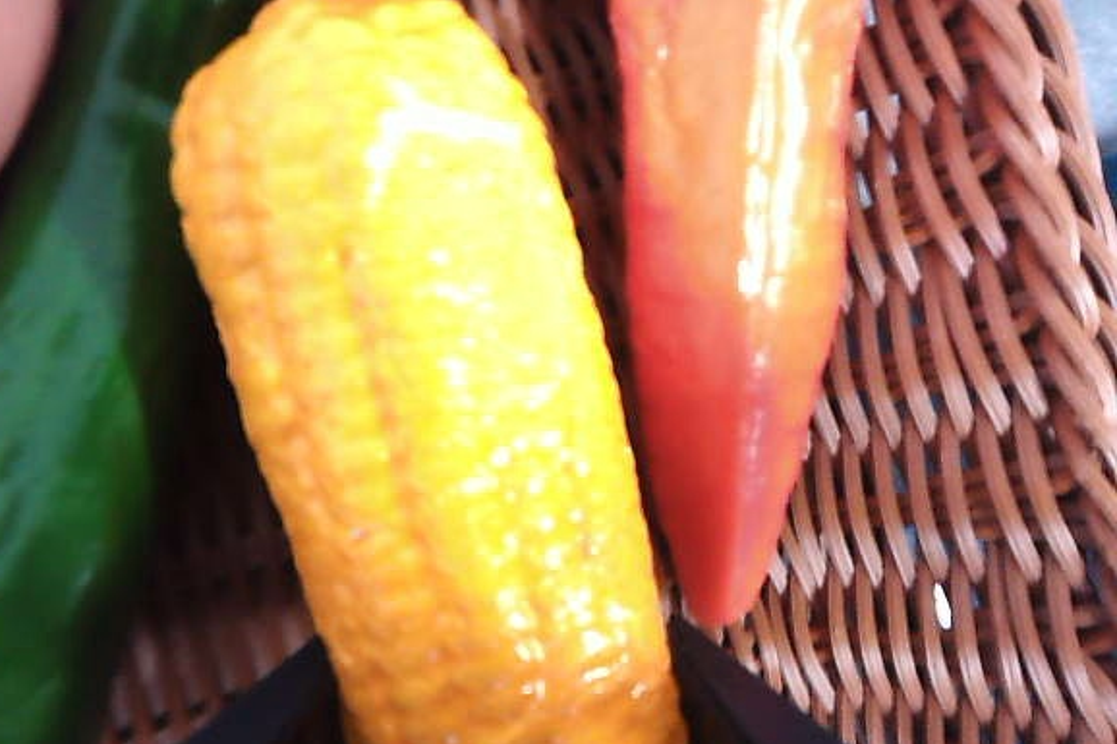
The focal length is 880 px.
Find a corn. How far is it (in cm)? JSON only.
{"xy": [379, 236], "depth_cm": 8.6}
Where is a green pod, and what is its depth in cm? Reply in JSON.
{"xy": [20, 507], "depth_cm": 10.5}
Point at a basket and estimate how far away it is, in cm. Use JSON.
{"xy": [934, 615], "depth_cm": 13.6}
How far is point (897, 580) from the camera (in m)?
0.139
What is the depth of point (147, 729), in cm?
13.7
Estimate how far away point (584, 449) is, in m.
0.095
